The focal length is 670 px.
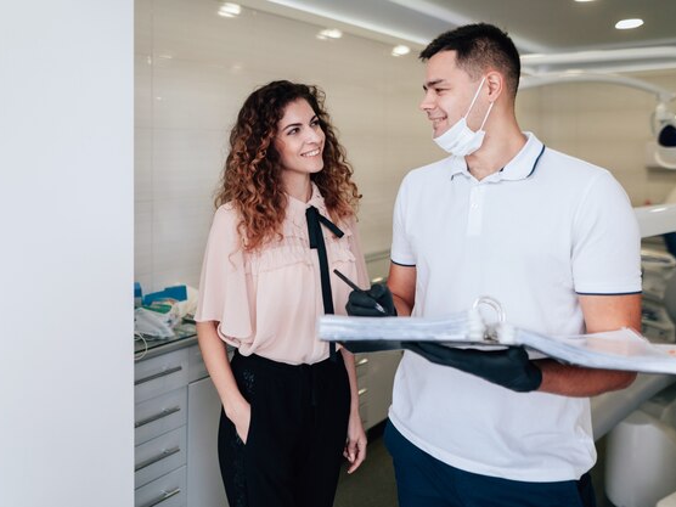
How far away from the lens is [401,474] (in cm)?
160

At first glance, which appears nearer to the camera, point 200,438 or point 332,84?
point 200,438

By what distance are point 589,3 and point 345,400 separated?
10.8 feet

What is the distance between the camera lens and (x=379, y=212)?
4.38 metres

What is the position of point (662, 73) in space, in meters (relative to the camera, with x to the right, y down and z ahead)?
(2.96, -1.64, 6.21)

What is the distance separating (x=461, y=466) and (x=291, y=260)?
0.79 metres

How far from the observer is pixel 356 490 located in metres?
3.28

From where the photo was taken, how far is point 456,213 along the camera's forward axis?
1.54 metres

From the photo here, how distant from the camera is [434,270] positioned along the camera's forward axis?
1551 millimetres

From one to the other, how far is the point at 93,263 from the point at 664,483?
2.65 m

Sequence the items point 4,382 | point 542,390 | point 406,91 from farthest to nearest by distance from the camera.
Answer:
1. point 406,91
2. point 4,382
3. point 542,390

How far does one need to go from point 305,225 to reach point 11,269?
875 mm

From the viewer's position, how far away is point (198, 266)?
3.10m

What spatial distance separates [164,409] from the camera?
246 centimetres

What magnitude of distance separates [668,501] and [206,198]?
7.13 feet

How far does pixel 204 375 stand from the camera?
260 cm

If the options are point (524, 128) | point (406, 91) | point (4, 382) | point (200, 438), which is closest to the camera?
point (4, 382)

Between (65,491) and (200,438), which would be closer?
(65,491)

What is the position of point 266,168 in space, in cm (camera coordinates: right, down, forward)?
(-22, -26, 205)

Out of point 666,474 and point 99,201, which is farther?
point 666,474

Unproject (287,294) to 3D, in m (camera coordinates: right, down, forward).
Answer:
(-0.15, 0.12, 1.95)

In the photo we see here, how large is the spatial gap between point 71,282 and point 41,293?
73mm

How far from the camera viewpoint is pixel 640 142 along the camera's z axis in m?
6.30
